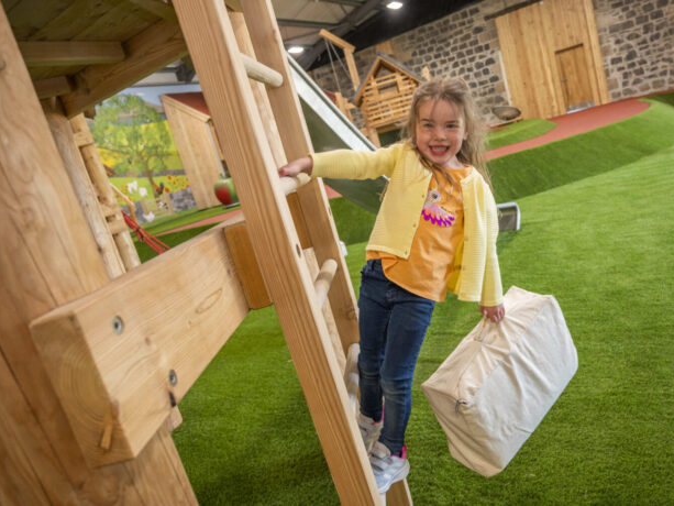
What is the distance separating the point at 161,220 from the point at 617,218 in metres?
10.4

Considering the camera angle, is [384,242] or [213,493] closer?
[384,242]

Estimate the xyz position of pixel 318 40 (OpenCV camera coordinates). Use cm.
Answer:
(-54, -616, 1271)

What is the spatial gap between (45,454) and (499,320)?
129cm

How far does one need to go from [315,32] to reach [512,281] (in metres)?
11.4

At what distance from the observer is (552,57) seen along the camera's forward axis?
1078 cm

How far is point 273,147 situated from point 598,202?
3590mm

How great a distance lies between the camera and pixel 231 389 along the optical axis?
2472 mm

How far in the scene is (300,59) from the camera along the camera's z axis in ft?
43.4

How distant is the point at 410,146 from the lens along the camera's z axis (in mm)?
1494

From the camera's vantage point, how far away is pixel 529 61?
36.3ft

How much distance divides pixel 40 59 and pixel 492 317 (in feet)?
5.31

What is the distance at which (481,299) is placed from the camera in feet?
4.81

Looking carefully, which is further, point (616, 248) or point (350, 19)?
point (350, 19)

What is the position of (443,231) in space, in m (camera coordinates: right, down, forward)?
(0.34, -0.07, 1.41)

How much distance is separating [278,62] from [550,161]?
5.11 m

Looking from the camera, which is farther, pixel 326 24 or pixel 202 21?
pixel 326 24

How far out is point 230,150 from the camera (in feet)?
2.48

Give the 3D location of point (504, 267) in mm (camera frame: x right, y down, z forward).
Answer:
(1176, 104, 3104)

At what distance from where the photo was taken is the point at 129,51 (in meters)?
1.70

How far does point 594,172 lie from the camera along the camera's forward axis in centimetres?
525

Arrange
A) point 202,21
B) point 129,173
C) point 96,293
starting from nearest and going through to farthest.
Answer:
point 96,293 < point 202,21 < point 129,173

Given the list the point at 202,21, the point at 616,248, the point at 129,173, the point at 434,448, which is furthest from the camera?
the point at 129,173
